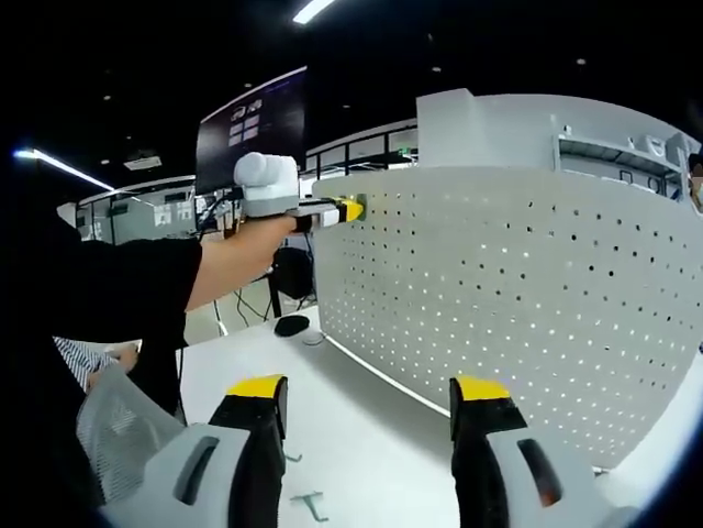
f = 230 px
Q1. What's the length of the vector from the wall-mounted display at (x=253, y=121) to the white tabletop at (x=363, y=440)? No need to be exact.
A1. 89cm.

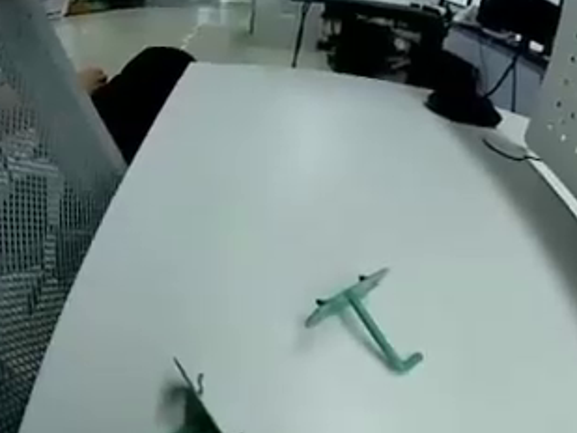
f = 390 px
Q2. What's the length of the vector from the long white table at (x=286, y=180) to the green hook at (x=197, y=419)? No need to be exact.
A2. 17cm.

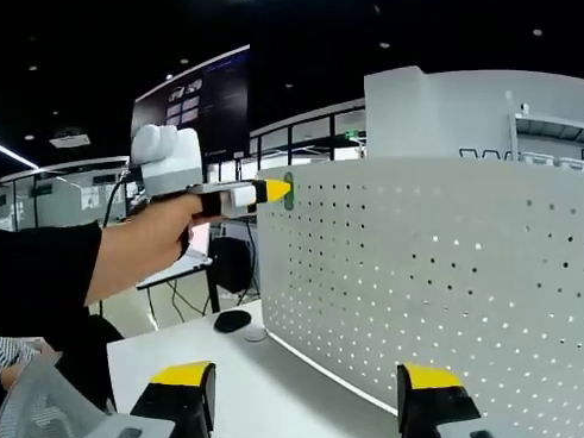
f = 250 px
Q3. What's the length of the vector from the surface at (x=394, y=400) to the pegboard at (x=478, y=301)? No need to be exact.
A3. 21cm.

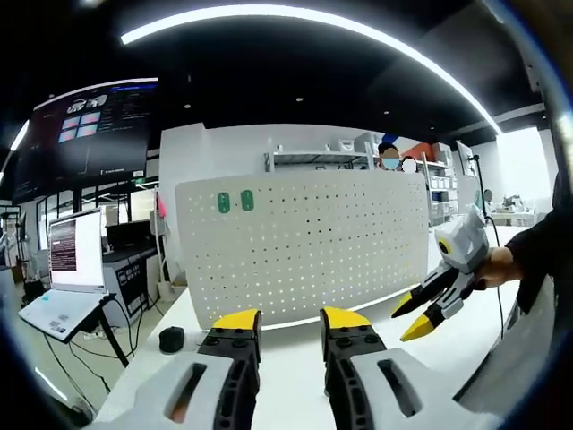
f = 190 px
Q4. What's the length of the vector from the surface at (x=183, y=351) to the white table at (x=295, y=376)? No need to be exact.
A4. 25cm.

